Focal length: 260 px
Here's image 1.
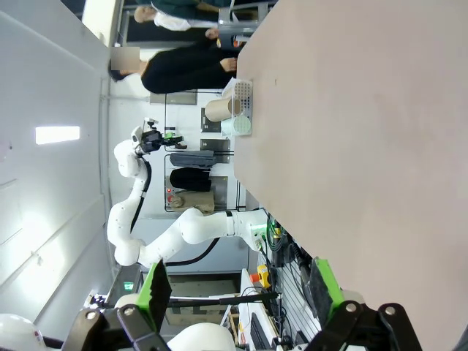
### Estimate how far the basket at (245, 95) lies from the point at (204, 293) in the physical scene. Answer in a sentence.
It comes to 4.78 m.

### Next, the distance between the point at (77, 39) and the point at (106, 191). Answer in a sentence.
It comes to 2.30 m.

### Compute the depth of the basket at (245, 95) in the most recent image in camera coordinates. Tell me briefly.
Roughly 0.90 m.

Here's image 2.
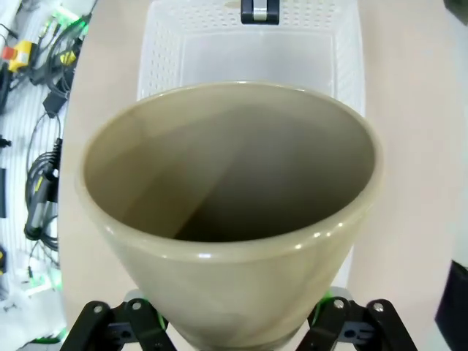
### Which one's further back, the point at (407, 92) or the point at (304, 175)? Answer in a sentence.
The point at (407, 92) is the more distant one.

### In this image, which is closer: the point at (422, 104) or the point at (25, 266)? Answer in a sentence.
The point at (422, 104) is closer to the camera.

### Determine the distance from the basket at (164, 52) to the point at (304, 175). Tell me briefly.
Straight line: 0.24 m.

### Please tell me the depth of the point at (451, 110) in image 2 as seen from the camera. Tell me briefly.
0.25 m or so.

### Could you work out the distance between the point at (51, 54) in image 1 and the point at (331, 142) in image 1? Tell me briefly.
Looks like 2.70 m.

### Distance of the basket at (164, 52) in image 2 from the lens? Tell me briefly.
Roughly 0.27 m.

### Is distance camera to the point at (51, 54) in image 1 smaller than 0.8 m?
No.

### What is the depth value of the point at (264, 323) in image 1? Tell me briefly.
Close to 1.01 m.

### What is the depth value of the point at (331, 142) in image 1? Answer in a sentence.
The depth is 0.40 m.

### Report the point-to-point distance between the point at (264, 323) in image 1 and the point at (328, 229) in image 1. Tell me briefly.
~0.79 m

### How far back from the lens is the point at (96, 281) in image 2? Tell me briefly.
Roughly 0.35 m.

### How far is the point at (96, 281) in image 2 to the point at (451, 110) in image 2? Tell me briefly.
Close to 0.56 m.

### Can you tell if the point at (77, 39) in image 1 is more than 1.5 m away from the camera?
Yes.

